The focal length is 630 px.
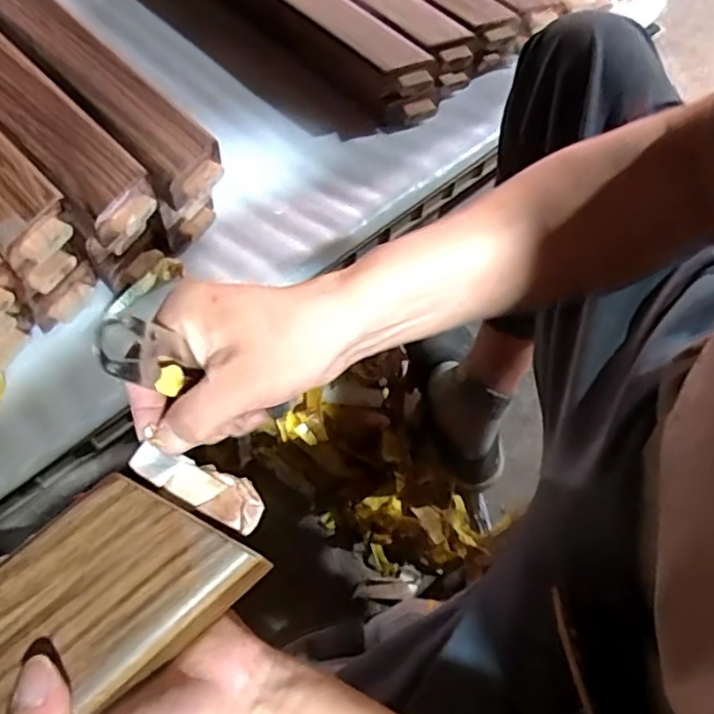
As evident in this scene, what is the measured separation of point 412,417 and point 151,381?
1.653ft

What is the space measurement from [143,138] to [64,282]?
17.1 cm

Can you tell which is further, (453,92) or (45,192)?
(453,92)

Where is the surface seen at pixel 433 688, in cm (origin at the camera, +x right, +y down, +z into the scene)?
(4.1, 18.0, 34.2)

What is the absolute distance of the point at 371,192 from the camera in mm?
778

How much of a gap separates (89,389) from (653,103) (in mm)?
562

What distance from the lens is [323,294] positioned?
0.32m

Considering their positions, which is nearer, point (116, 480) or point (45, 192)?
point (116, 480)

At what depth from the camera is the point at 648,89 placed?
513mm

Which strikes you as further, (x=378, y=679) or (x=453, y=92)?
(x=453, y=92)

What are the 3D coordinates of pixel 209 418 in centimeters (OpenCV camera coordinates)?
(-6.8, 2.8, 29.2)

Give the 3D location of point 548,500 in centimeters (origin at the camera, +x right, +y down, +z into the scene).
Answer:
(12.3, 9.2, 40.4)

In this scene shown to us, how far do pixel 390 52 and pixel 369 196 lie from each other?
39.7cm

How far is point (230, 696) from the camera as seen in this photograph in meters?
0.28

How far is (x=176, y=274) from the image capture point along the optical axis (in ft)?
2.31

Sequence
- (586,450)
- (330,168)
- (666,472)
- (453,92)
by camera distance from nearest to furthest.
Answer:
(666,472) → (586,450) → (330,168) → (453,92)

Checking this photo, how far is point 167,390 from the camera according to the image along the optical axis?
0.990ft

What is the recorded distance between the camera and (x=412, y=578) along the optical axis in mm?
728

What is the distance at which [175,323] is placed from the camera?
0.30 meters

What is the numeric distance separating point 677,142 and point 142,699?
15.44 inches

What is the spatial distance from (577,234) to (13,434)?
0.51 m

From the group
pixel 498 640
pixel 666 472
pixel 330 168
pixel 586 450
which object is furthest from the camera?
pixel 330 168

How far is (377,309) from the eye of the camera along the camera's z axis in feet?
1.07
